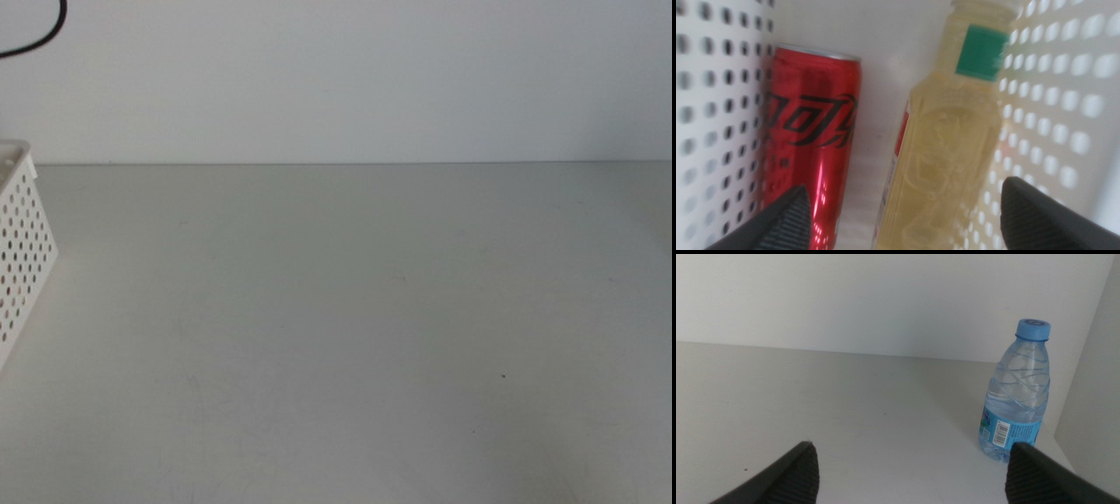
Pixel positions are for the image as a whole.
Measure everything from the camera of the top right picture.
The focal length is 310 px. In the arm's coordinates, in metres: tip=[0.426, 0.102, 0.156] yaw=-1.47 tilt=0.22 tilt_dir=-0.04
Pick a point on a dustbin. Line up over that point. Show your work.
Dustbin: at (718, 104)
Where the gripper would land: (899, 151)
Offset right in the image ≈ -0.101 m
Offset up in the image ≈ 0.037 m
Image right, in the arm's axes = (cos(yaw), sin(yaw)) = (cos(-1.47), sin(-1.47)) = (0.101, -0.995)
Image up, in the arm's axes = (-sin(yaw), cos(yaw)) = (0.995, 0.101)
Move = offset right * image right + offset up * image up = -0.101 * (0.101, -0.995) + 0.037 * (0.995, 0.101) = (0.027, 0.104) m
Goal = tip + move = (0.426, 0.102) + (0.027, 0.104) = (0.453, 0.206) m
Length of the move = sqrt(0.027^2 + 0.104^2) = 0.107 m
Lined up before the move (within 0.02 m)? 0.107 >= 0.02, so no
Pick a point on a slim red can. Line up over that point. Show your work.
Slim red can: at (811, 132)
Where the gripper would land: (899, 151)
Offset right in the image ≈ -0.055 m
Offset up in the image ≈ 0.017 m
Image right, in the arm's axes = (cos(yaw), sin(yaw)) = (cos(-1.47), sin(-1.47)) = (0.101, -0.995)
Image up, in the arm's axes = (-sin(yaw), cos(yaw)) = (0.995, 0.101)
Move = offset right * image right + offset up * image up = -0.055 * (0.101, -0.995) + 0.017 * (0.995, 0.101) = (0.011, 0.056) m
Goal = tip + move = (0.426, 0.102) + (0.011, 0.056) = (0.437, 0.158) m
Length of the move = sqrt(0.011^2 + 0.056^2) = 0.057 m
Lined up before the move (within 0.02 m)? 0.057 >= 0.02, so no
